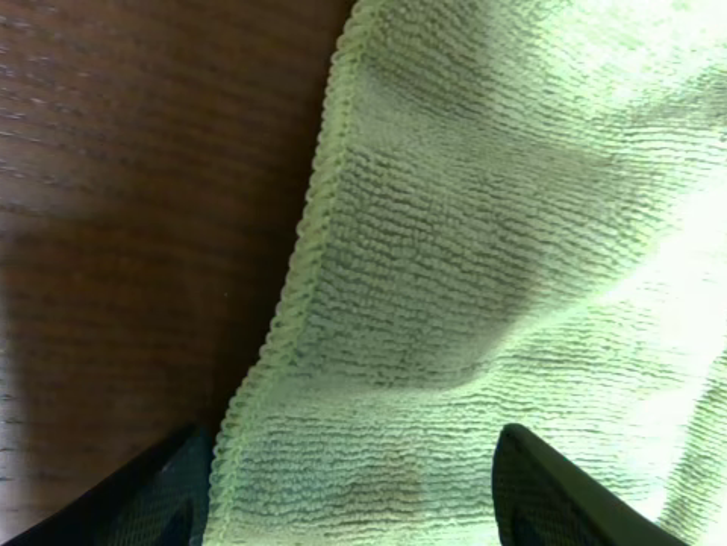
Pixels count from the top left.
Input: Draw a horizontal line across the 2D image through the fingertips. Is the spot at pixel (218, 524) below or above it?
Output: Below.
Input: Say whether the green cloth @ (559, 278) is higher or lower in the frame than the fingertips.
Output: Higher.
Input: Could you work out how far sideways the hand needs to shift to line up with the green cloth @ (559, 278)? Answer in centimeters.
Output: Right by 5.5cm.
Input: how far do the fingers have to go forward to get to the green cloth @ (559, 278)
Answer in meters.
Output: 0.041m.
